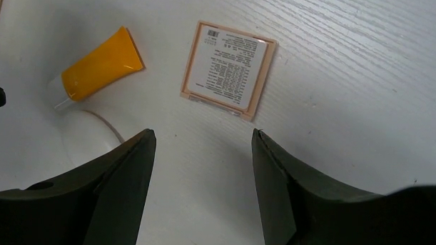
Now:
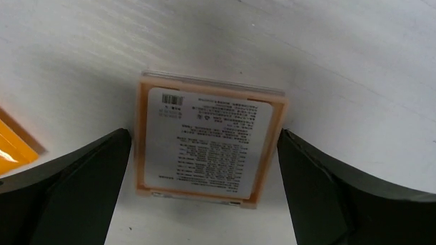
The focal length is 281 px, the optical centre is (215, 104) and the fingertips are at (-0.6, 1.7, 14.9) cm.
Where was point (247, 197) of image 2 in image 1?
[245, 109]
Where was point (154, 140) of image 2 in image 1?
[198, 58]
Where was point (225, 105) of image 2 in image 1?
[239, 39]
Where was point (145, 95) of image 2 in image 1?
[199, 29]
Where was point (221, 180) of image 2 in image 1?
[231, 92]
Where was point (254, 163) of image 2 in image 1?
[252, 83]
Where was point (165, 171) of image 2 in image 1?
[200, 80]
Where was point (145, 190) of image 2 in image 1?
[186, 93]
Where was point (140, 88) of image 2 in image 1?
[198, 25]
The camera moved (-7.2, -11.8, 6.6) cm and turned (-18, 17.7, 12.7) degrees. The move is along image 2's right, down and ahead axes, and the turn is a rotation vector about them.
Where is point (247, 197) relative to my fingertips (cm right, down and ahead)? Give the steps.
In image 1: (245, 109)
Lens distortion: small
Corrected for the turn = (245, 109) rotated by (18, -17.7, -12.7) degrees = (147, 20)
Parallax in y = 20 - 197 = -177 px
Pixels from centre = 20 - 104 = -84 px
Depth = (focal length * move down - pixels from centre * move ahead) / parallax = (281 * (-11.8) - (-84) * 6.6) / (-177) = (-3315.8 - (-554.4)) / (-177) = -2761.4 / (-177) = 15.6 cm
Right of the camera = (x - centre x) * depth / focal length = (247 - 215) * 15.6 / 281 = 1.8 cm
Down from the camera = (y - centre y) * depth / focal length = (197 - 104) * 15.6 / 281 = 5.2 cm
From the fingertips = (right, down, depth) - fingertips = (1.8, 5.2, 15.6) - (-0.6, 1.7, 14.9) = (2.4, 3.5, 0.7) cm
Would the fingertips close on that exact spot? no
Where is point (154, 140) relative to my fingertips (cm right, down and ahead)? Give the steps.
In image 1: (198, 58)
Lens distortion: small
Corrected for the turn = (198, 58) rotated by (18, -17.7, -12.7) degrees = (76, -32)
Parallax in y = -32 - 140 = -172 px
Pixels from centre = -32 - 104 = -136 px
Depth = (focal length * move down - pixels from centre * move ahead) / parallax = (281 * (-11.8) - (-136) * 6.6) / (-172) = (-3315.8 - (-897.6)) / (-172) = -2418.2 / (-172) = 14.1 cm
Right of the camera = (x - centre x) * depth / focal length = (154 - 215) * 14.1 / 281 = -3.1 cm
Down from the camera = (y - centre y) * depth / focal length = (140 - 104) * 14.1 / 281 = 1.8 cm
From the fingertips = (right, down, depth) - fingertips = (-3.1, 1.8, 14.1) - (-0.6, 1.7, 14.9) = (-2.5, 0.1, -0.8) cm
Would the fingertips close on that exact spot? maybe
